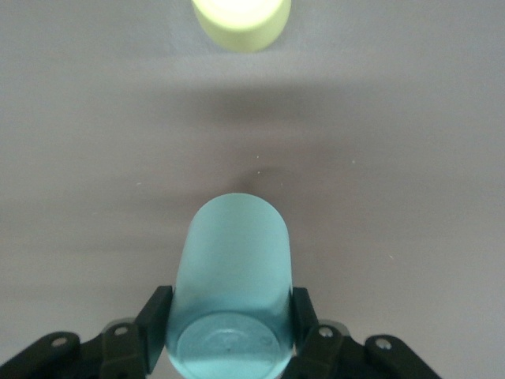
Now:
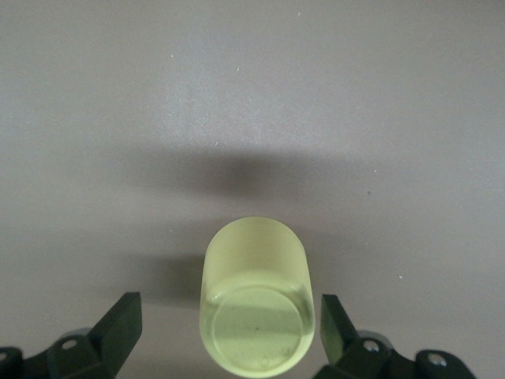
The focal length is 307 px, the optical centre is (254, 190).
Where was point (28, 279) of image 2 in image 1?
[37, 47]
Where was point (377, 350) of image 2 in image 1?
on the gripper
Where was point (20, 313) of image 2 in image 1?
[41, 83]
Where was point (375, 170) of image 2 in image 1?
out of view
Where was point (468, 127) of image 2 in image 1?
out of view
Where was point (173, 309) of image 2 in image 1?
[171, 56]
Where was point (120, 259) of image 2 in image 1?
[112, 11]
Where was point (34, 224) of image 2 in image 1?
out of view
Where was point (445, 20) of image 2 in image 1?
out of view
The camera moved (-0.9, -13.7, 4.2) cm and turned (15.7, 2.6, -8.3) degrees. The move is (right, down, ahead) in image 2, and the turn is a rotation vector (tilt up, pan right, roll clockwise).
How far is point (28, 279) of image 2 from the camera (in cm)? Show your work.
Match in image 1: (37, 47)
Lens distortion: small
With the camera's turn undone = (37, 47) rotated by (-15.7, -2.6, 8.3) degrees = (54, 109)
Disparity in y = 109 - 279 = -170 px
Pixels from centre = 109 - 190 = -81 px
Depth = (focal length × move down - pixels from centre × move ahead) / disparity = (307 × (-13.7) - (-81) × 4.2) / (-170) = (-4205.9 - (-340.2)) / (-170) = -3865.7 / (-170) = 22.7 cm
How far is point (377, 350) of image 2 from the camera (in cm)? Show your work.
Match in image 1: it moves with the camera, so can't triangulate
Depth ≈ 10.2 cm
